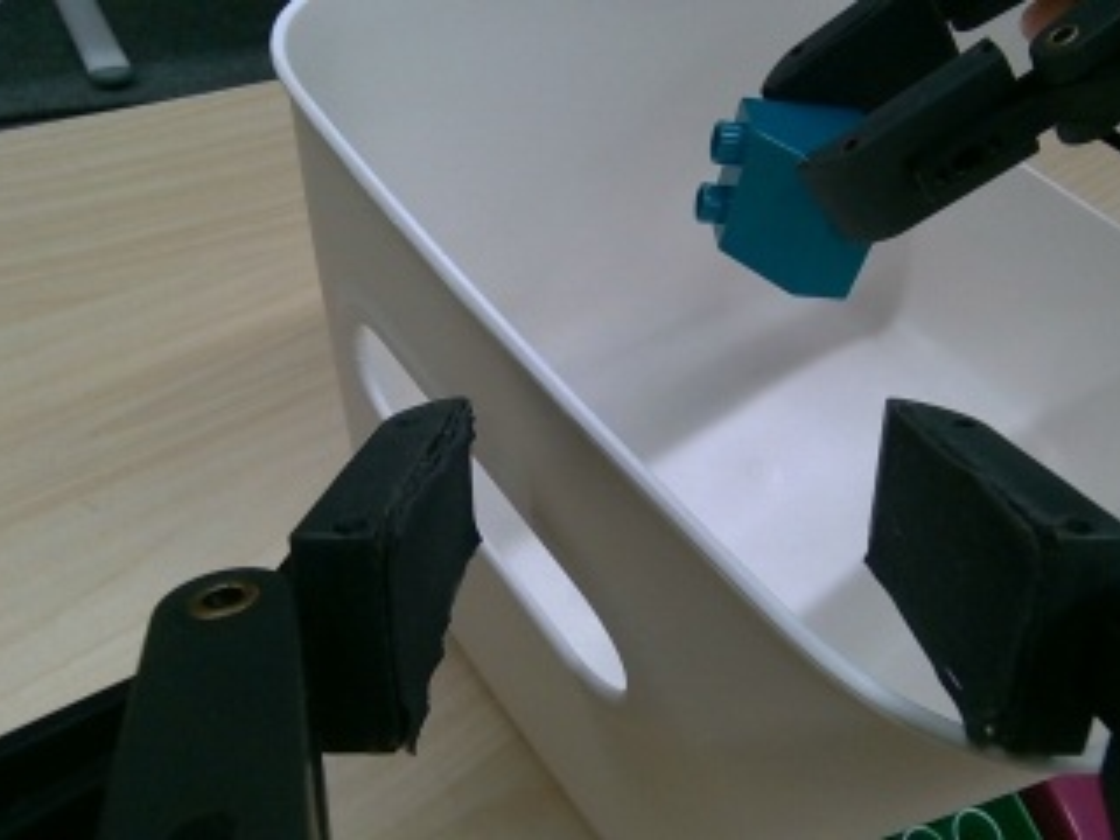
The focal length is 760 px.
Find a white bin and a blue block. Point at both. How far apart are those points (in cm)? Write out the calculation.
White bin: pixel (722, 698), depth: about 9.8 cm
Blue block: pixel (778, 236), depth: about 17.0 cm
Gap across the image: about 8.0 cm
Depth gap = 17.0 - 9.8 = 7.2 cm
Total distance = sqrt(gap across the image^2 + depth gap^2) = sqrt(8.0^2 + 7.2^2) = 10.8 cm
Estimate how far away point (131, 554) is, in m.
0.22
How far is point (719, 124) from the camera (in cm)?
16.8
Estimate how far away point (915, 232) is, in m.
0.32
